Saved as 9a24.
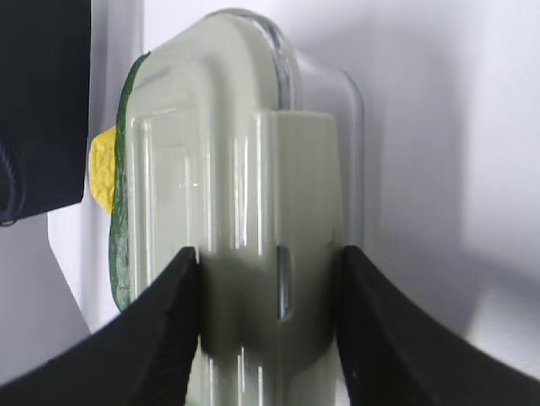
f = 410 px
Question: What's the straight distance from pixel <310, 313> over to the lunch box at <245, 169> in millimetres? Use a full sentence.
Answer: As the crow flies, pixel <310, 313> to the lunch box at <245, 169> is 37 mm.

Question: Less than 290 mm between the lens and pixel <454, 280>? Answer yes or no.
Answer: Yes.

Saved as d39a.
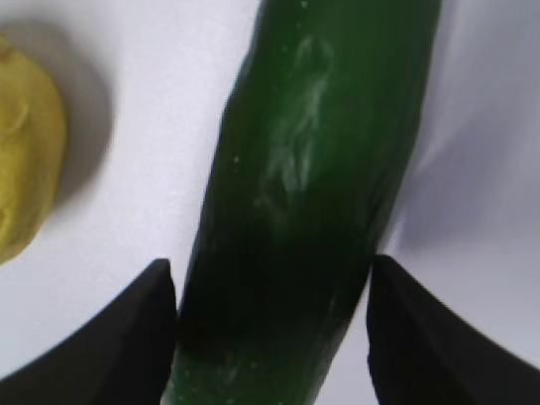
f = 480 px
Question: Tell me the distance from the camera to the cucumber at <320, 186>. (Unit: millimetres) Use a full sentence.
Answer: The camera sees the cucumber at <320, 186> at a depth of 95 mm.

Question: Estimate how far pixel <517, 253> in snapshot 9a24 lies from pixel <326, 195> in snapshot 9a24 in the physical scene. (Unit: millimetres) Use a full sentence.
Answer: The distance from pixel <326, 195> in snapshot 9a24 to pixel <517, 253> in snapshot 9a24 is 51 mm.

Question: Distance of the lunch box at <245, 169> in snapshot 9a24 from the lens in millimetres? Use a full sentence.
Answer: The z-distance from the camera to the lunch box at <245, 169> in snapshot 9a24 is 91 mm.

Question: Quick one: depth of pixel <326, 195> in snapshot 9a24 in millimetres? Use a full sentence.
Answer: The range from the camera to pixel <326, 195> in snapshot 9a24 is 98 mm.

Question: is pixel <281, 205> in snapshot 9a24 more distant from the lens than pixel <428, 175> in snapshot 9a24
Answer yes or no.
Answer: No.

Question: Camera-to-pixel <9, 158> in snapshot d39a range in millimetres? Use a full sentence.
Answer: The camera is separated from pixel <9, 158> in snapshot d39a by 113 mm.

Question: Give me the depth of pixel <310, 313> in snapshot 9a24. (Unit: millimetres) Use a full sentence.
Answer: The distance from the camera to pixel <310, 313> in snapshot 9a24 is 97 mm.

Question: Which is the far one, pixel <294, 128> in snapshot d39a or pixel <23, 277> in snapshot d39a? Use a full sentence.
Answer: Comparing pixel <294, 128> in snapshot d39a with pixel <23, 277> in snapshot d39a, the object at greater depth is pixel <23, 277> in snapshot d39a.

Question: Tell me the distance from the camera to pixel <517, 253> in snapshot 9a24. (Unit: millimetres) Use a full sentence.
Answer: Pixel <517, 253> in snapshot 9a24 appears at a camera distance of 104 mm.

